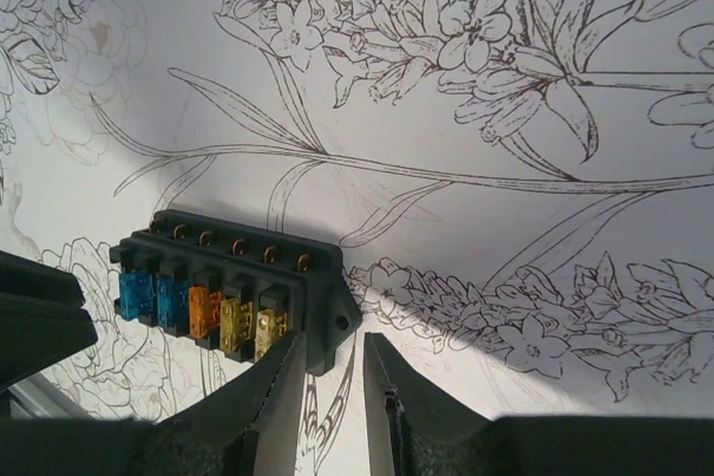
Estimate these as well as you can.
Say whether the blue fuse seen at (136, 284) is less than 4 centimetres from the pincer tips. nope
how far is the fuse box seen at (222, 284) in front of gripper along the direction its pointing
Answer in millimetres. Around 31 millimetres to go.
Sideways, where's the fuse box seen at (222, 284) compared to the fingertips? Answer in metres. Around 0.039 metres left.
